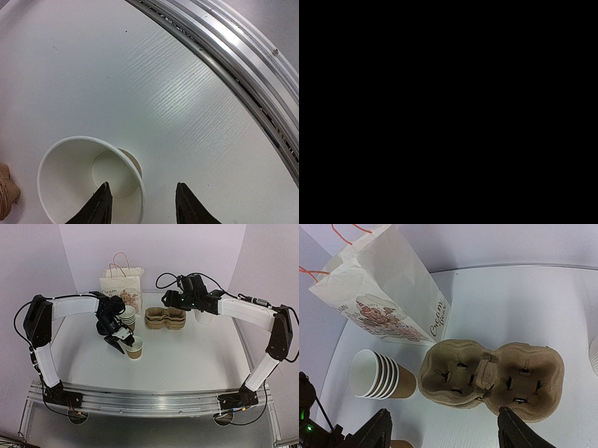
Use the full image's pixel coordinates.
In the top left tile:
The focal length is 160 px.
Operator: what depth is the paper cup at (69, 173) at
In centimeters, please. Tell me briefly.
Robot: The camera is 12.5 cm from the paper cup at (69, 173).
Operator: how much to nudge the hand left or right for the paper cup at (69, 173)
In centimeters, please. Tell me briefly.
Robot: From here, 6.8 cm to the left.
